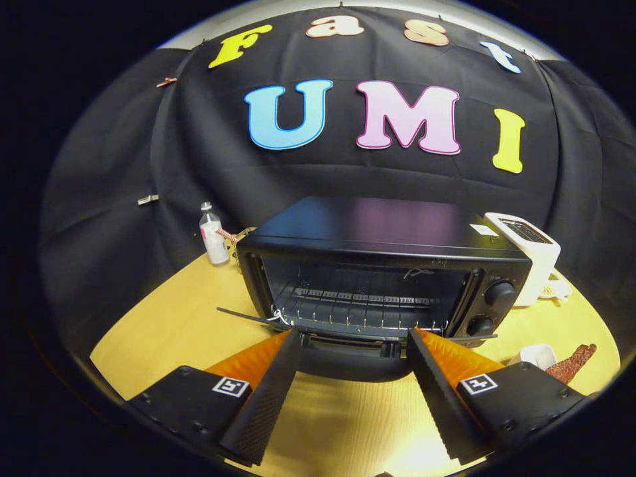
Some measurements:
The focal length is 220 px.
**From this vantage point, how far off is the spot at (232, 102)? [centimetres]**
approximately 61.8 cm

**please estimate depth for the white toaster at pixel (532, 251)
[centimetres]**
approximately 22.5 cm

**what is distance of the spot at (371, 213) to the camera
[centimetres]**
approximately 28.5 cm

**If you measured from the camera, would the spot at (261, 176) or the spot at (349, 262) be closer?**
the spot at (349, 262)

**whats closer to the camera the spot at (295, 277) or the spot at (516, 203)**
the spot at (295, 277)

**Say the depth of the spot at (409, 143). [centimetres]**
approximately 61.2 cm

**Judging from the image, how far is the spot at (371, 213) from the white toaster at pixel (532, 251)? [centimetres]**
approximately 28.9 cm

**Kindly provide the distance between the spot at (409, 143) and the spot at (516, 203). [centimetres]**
approximately 52.3 cm

